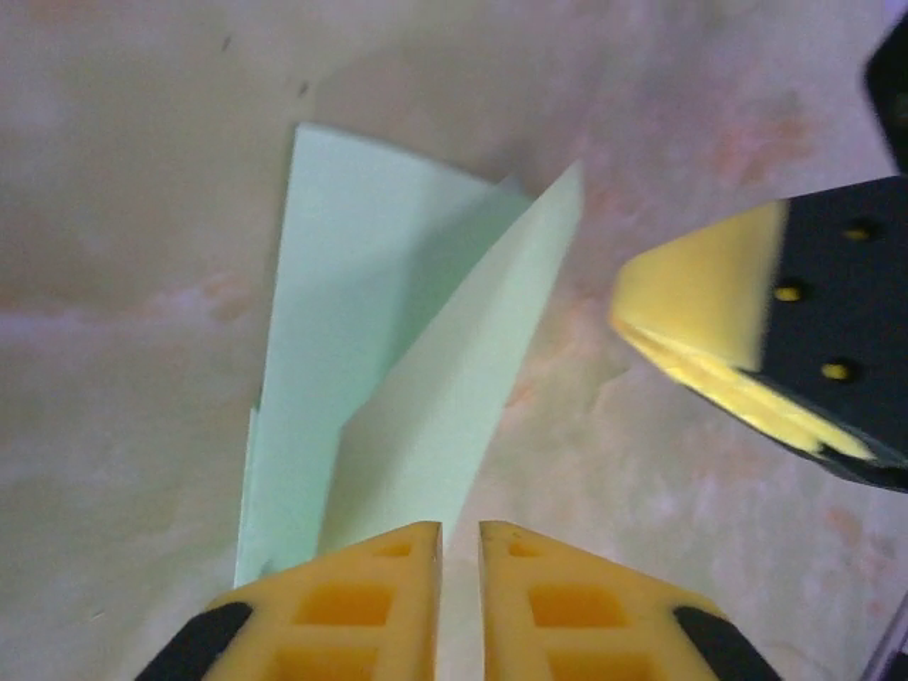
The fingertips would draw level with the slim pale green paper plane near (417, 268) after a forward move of 0.060 metres.
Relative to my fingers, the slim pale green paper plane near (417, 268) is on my left.
